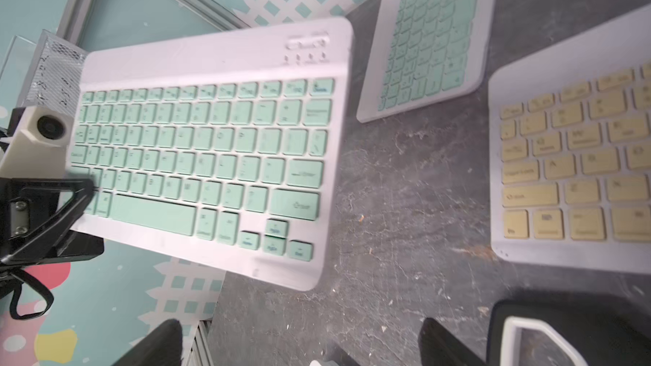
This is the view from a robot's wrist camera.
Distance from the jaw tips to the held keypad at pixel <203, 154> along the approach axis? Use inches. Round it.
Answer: 4 in
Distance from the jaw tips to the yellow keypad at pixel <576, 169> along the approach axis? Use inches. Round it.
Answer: 4 in
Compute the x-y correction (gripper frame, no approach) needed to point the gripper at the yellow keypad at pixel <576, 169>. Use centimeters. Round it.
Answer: Right: 18 cm and up: 3 cm
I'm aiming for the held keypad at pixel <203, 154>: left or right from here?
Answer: Left
